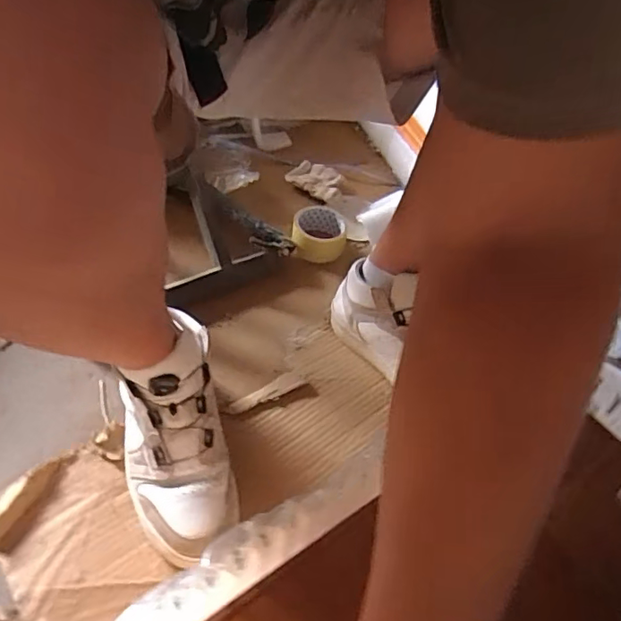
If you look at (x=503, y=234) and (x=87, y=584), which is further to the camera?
(x=87, y=584)

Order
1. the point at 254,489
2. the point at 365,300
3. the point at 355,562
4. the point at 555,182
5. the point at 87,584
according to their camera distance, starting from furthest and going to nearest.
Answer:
1. the point at 365,300
2. the point at 254,489
3. the point at 87,584
4. the point at 355,562
5. the point at 555,182

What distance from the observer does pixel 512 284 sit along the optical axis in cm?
26.1

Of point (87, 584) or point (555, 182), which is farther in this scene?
point (87, 584)

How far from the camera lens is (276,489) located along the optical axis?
23.81 inches

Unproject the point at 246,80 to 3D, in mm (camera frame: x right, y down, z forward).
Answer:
(-60, -215, 503)

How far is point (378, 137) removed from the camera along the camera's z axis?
3.615ft

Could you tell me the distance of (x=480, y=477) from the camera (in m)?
0.251

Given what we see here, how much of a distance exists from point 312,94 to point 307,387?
0.358m

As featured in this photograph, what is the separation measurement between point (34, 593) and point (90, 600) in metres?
0.052

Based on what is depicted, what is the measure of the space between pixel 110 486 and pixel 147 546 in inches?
3.21

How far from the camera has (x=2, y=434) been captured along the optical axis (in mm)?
612

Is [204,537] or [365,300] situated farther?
[365,300]

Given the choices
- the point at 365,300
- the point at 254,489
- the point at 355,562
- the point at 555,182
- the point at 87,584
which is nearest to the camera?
the point at 555,182

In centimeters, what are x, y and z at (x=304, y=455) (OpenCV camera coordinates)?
(-0.7, 17.2, 63.9)

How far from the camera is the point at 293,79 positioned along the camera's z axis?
0.511 meters

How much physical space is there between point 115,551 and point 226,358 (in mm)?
265

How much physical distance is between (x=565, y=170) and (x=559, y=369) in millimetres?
91

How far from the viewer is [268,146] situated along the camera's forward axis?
1.061 m

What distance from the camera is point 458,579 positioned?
0.245 meters

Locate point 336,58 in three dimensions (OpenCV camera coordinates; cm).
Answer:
(2.5, -23.5, 50.2)

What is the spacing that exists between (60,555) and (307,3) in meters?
0.564

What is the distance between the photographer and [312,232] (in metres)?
0.884
